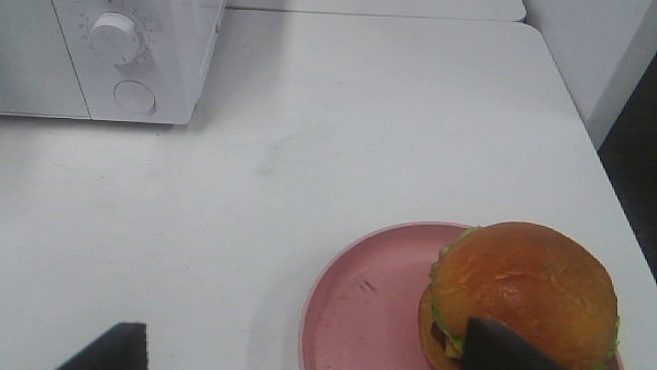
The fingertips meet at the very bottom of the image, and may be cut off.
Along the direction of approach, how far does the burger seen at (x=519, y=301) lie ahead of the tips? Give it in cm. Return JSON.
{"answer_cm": 14.5}
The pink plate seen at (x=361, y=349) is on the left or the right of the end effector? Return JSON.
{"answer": "right"}
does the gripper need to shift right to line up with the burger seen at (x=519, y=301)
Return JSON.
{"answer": true}
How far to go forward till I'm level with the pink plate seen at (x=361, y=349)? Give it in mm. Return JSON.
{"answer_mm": 216}
